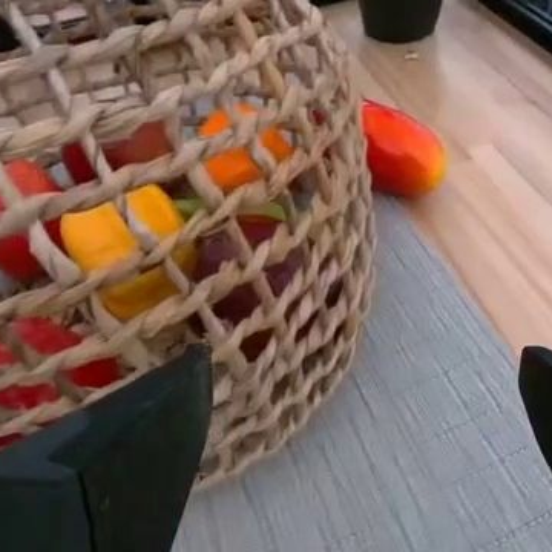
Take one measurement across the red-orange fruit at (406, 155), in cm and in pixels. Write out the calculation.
Physical span ≈ 6.6 cm
Opposite edges: (400, 110), (412, 199)
Apparent span = sqrt((412 - 400)^2 + (199 - 110)^2) = 90 px
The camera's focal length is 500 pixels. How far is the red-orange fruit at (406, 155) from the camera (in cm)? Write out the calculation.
Distance from the camera = focal length * physical span / apparent span = 500 * 6.6 / 90 = 36.7 cm
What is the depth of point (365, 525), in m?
0.237
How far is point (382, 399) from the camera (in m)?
0.277
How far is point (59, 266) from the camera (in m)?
0.148
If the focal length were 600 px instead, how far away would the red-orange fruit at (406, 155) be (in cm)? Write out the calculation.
Distance from the camera = focal length * physical span / apparent span = 600 * 6.6 / 90 = 44.0 cm
